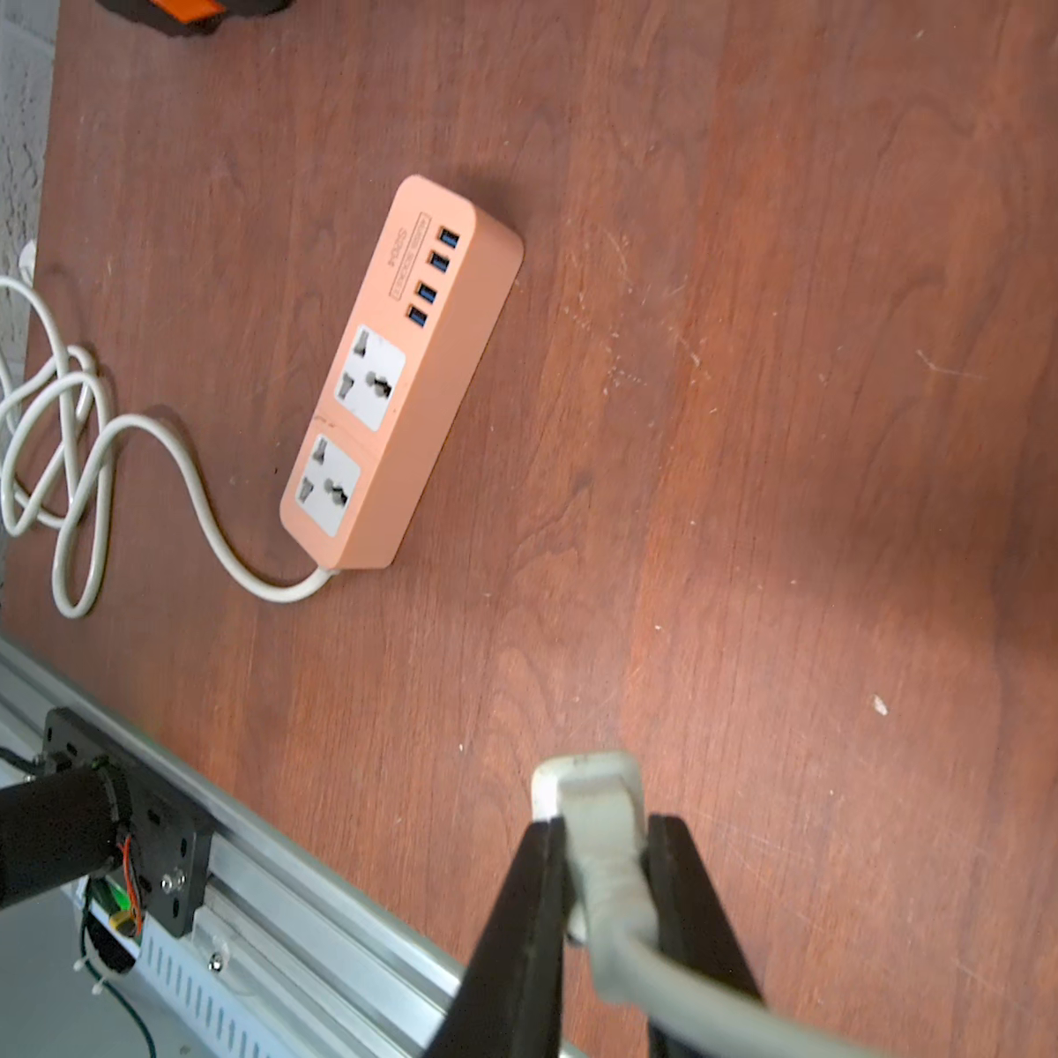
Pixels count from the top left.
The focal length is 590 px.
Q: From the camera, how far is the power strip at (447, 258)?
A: Its depth is about 23.5 centimetres.
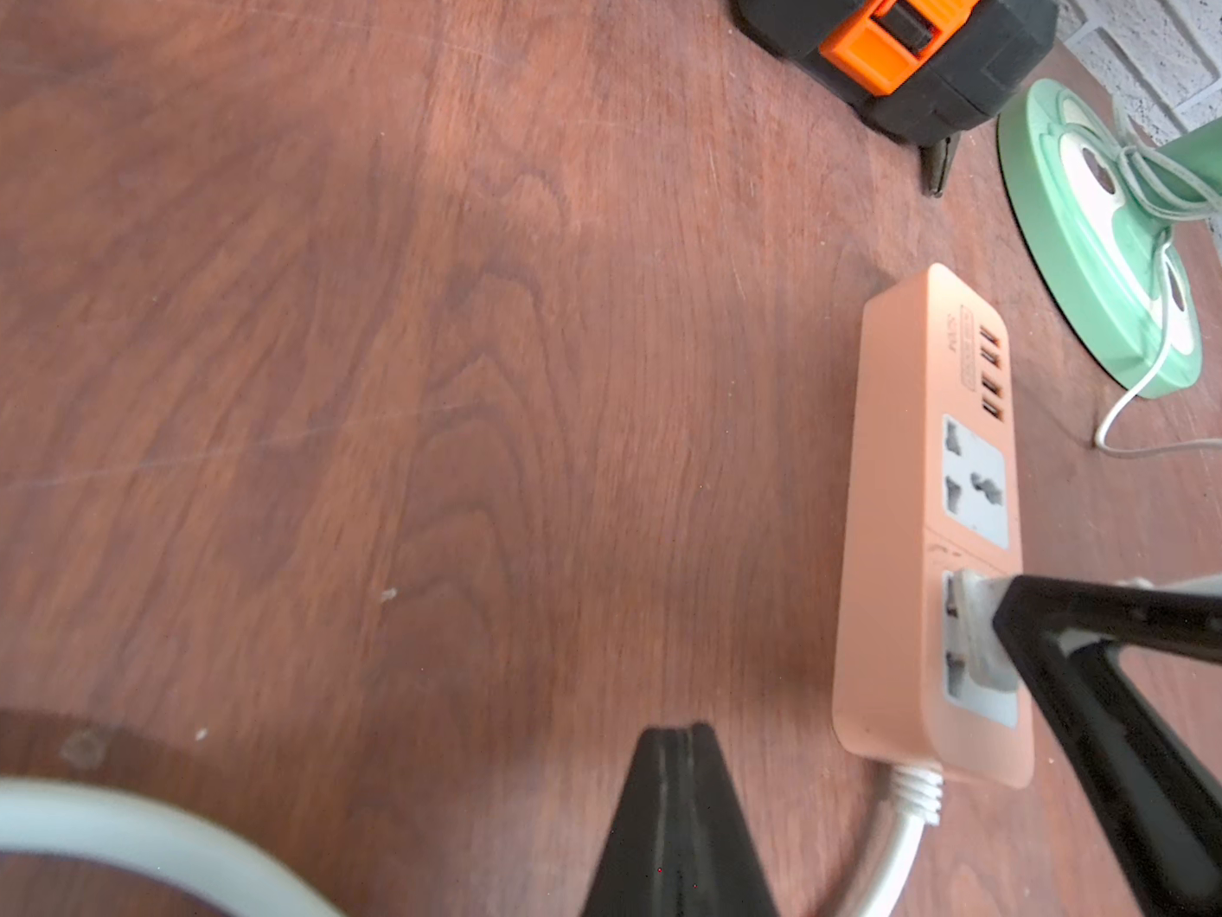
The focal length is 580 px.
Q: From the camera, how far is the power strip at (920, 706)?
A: Its depth is about 14.4 centimetres.
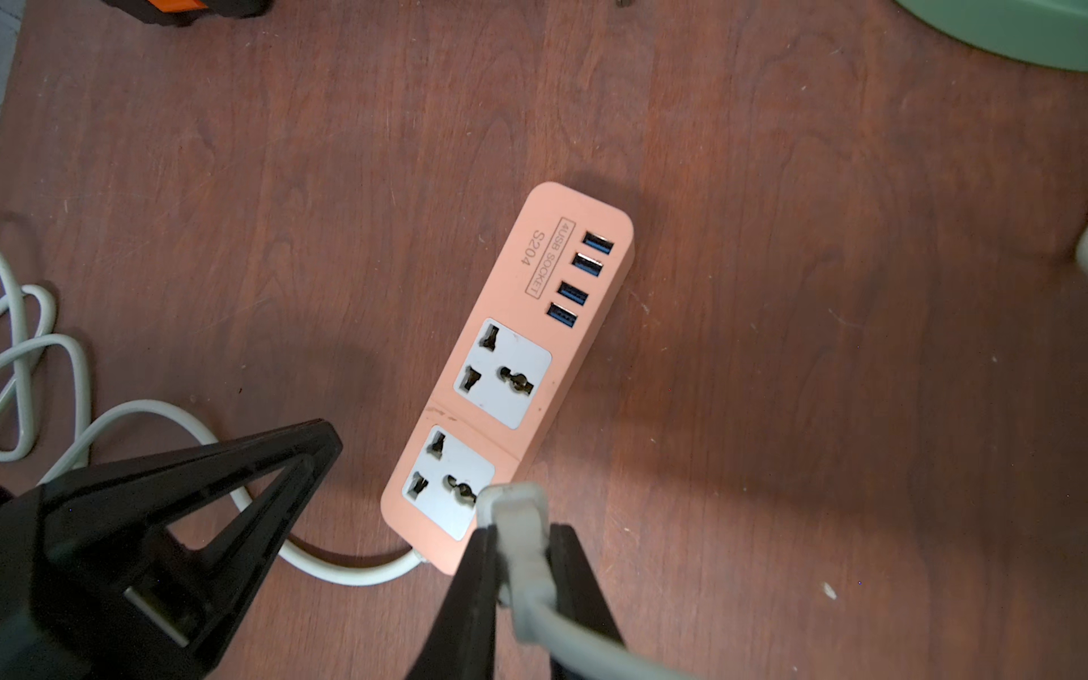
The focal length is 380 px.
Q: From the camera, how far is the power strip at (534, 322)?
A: Its depth is about 15.8 centimetres.
